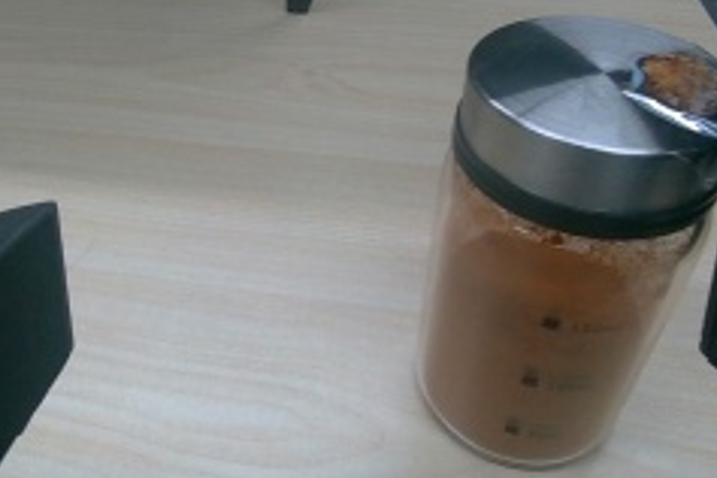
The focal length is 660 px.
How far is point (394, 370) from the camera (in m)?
0.19
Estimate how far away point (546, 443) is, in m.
0.15
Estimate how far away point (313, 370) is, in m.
0.19
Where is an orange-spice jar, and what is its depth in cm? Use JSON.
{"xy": [603, 110], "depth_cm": 11.2}
